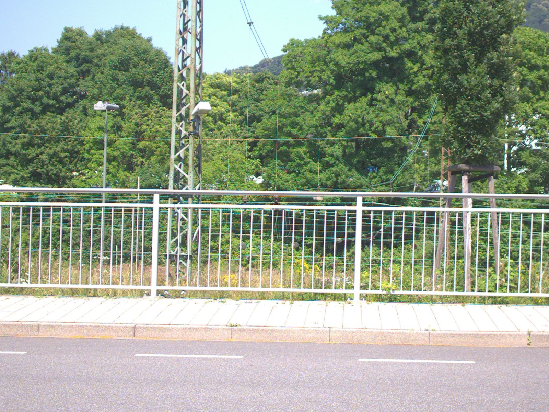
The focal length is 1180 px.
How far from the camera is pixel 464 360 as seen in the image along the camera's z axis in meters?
10.7

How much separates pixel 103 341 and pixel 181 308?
1.64 meters

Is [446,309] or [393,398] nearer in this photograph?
[393,398]

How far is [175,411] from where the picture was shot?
7.78m

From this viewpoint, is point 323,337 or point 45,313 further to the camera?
point 45,313

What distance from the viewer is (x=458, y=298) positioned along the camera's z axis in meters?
14.8

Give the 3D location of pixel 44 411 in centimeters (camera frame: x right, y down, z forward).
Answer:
(-152, 135, 777)

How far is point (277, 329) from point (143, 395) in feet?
11.9

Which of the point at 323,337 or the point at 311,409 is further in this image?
the point at 323,337

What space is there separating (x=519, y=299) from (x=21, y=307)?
6.42 metres

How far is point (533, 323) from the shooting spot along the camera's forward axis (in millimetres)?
12619

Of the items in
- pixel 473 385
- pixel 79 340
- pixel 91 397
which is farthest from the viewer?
pixel 79 340

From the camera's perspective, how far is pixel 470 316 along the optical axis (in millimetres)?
12940

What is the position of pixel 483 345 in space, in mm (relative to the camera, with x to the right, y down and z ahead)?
(2103, 1396, 11807)

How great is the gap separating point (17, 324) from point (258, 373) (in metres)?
3.66

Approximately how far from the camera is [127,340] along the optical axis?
1186cm

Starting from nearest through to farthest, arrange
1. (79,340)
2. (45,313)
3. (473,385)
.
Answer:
(473,385), (79,340), (45,313)

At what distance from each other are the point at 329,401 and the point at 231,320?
13.6ft

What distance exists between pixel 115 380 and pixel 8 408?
1.43 m

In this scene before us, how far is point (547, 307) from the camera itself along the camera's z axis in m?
14.0

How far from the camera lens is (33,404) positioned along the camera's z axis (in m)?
8.02

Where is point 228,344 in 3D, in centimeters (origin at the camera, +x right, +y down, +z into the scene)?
(-45, 136, 1161)

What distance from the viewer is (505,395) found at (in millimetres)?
8682
